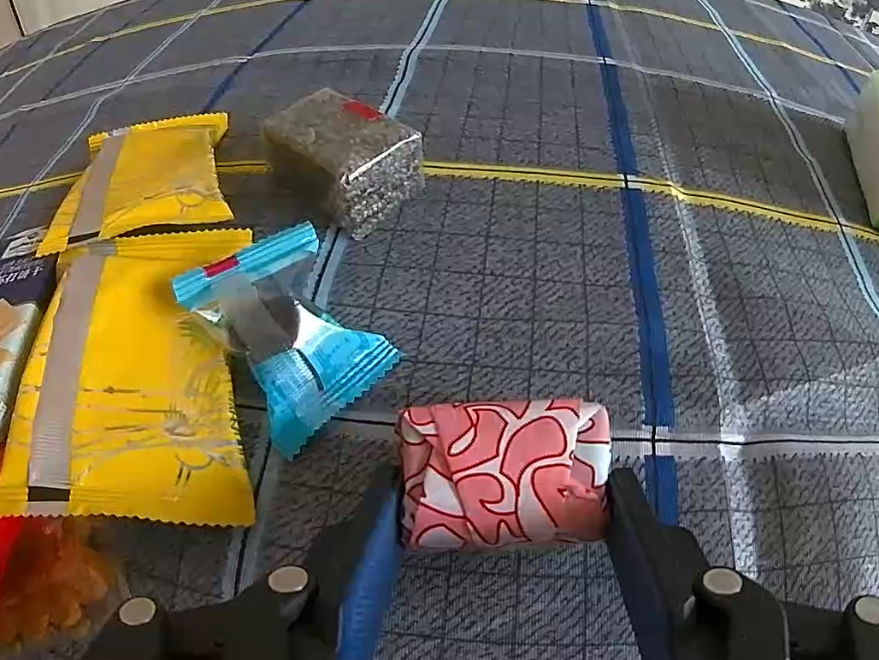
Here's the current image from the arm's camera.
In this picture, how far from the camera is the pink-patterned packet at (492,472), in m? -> 0.11 meters.
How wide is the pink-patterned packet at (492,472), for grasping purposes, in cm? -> 4 centimeters.
